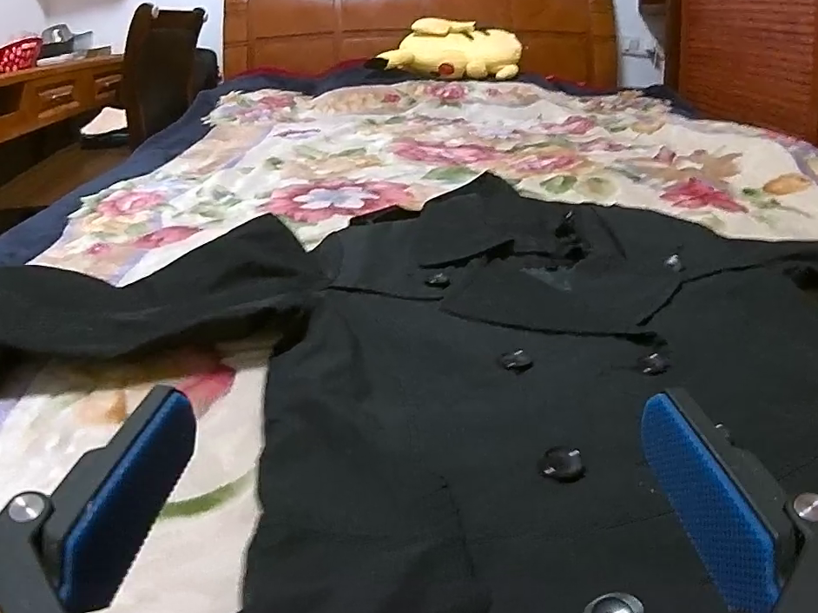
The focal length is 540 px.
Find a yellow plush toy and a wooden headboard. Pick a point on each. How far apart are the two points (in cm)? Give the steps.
Yellow plush toy: pixel (451, 50), depth: about 161.6 cm
Wooden headboard: pixel (302, 15), depth: about 175.4 cm
Gap in the image plane: about 55.6 cm
Depth gap = 175.4 - 161.6 = 13.8 cm
Distance = sqrt(gap in the image plane^2 + depth gap^2) = sqrt(55.6^2 + 13.8^2) = 57.3 cm
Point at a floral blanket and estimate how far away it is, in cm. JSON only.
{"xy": [326, 160], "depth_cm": 92.7}
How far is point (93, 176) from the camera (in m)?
1.144
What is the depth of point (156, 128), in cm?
122.0
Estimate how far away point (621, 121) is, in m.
1.273
